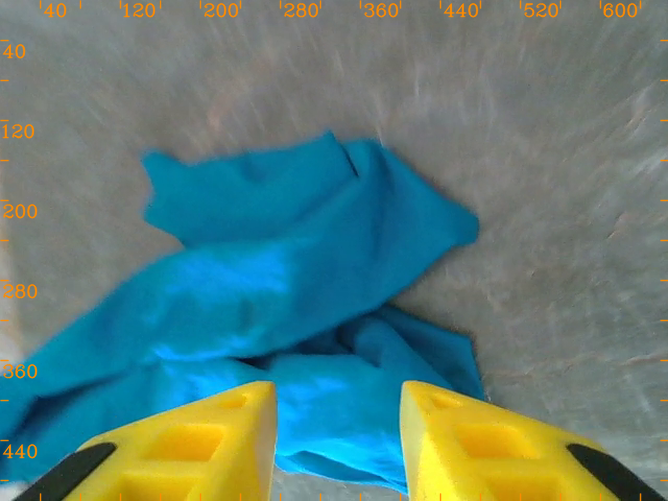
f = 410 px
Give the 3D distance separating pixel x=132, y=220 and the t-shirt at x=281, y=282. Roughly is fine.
about 257 mm
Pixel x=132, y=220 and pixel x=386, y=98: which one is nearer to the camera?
pixel x=386, y=98
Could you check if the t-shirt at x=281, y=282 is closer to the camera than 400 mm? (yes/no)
yes
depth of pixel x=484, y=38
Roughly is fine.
about 230 mm
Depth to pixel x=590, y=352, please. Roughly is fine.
about 214 mm
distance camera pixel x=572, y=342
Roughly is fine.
about 218 mm
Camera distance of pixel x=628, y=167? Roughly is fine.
about 200 mm
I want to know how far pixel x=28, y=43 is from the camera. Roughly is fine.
about 508 mm
